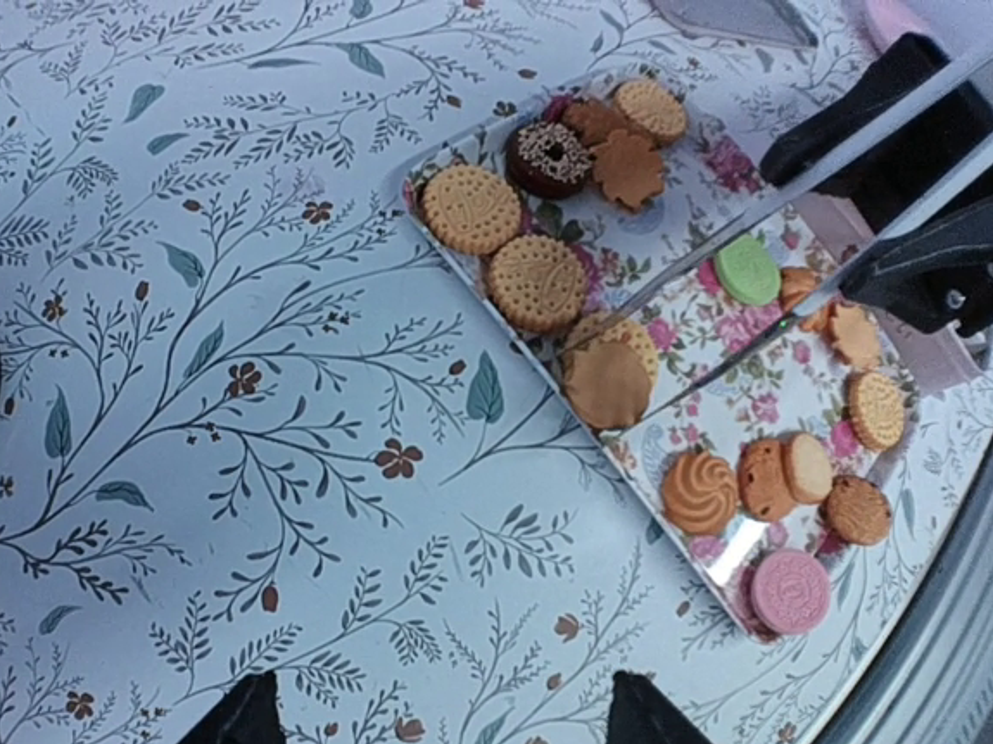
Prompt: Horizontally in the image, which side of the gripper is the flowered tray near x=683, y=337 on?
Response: right

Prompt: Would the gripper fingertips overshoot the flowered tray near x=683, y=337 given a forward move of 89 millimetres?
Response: no

